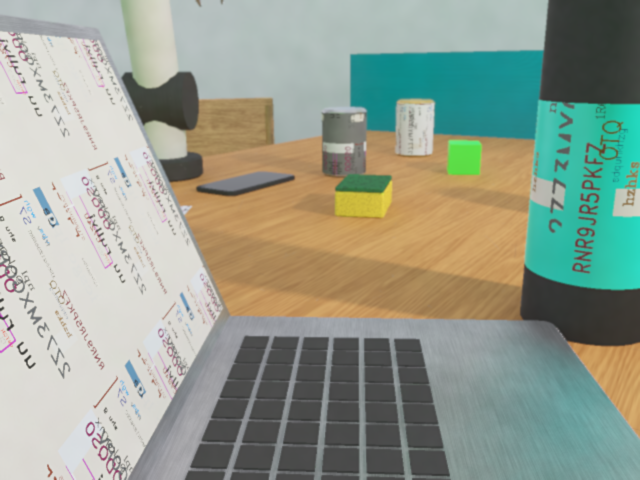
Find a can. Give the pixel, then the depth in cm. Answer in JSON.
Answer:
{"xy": [414, 127], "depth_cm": 117.6}

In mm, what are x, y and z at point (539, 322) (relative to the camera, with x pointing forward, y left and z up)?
(401, -147, -55)

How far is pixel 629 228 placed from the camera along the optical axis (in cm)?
36.9

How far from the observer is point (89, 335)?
0.814 ft

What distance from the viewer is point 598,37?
13.67 inches

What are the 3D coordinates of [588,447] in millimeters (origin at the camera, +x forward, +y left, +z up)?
(270, -121, -94)

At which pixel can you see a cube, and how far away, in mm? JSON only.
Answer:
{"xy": [464, 157], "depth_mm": 993}

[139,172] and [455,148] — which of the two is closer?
[139,172]

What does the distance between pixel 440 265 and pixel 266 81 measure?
321.5cm

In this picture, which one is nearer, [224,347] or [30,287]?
[30,287]

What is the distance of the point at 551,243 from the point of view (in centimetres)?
39.4

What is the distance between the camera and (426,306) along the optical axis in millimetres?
460

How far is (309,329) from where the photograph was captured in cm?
39.3

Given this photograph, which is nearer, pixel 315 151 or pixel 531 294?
pixel 531 294

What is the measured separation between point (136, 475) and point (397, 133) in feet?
3.39

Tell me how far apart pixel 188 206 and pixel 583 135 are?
0.55m

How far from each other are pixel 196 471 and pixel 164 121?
78.0 centimetres

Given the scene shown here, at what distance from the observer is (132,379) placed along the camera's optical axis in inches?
10.55

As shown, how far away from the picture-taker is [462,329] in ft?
1.28
